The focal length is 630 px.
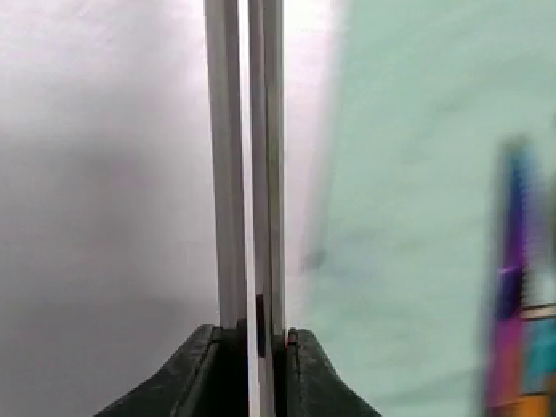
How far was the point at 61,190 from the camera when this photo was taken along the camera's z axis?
17.4 centimetres

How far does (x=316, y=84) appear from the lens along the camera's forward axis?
0.620 ft

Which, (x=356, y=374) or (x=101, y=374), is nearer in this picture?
(x=101, y=374)

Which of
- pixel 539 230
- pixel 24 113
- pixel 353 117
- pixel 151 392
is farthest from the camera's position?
pixel 539 230

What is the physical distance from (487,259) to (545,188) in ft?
0.10

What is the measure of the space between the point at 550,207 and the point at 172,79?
0.447 feet

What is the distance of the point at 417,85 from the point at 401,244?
0.165 feet

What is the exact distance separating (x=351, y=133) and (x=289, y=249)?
4.0 centimetres

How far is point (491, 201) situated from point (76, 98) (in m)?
0.14

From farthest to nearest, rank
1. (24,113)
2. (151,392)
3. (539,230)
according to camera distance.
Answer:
(539,230), (24,113), (151,392)

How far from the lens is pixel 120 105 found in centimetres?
17.5

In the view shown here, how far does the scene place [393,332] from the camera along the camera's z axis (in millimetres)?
212

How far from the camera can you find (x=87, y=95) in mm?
172

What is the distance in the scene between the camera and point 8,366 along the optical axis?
7.01 inches

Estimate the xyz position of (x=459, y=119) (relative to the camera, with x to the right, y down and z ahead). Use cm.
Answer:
(5.8, -2.8, 20.4)

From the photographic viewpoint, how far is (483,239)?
21.5cm

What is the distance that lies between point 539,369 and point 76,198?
0.584ft

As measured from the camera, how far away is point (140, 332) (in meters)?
0.19

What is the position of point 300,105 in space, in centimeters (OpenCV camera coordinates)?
(0.7, -3.0, 18.9)

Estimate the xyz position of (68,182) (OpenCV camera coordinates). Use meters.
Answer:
(-0.058, -0.007, 0.174)

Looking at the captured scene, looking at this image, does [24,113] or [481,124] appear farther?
[481,124]

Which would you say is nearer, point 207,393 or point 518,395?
point 207,393

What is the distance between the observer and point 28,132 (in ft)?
0.56
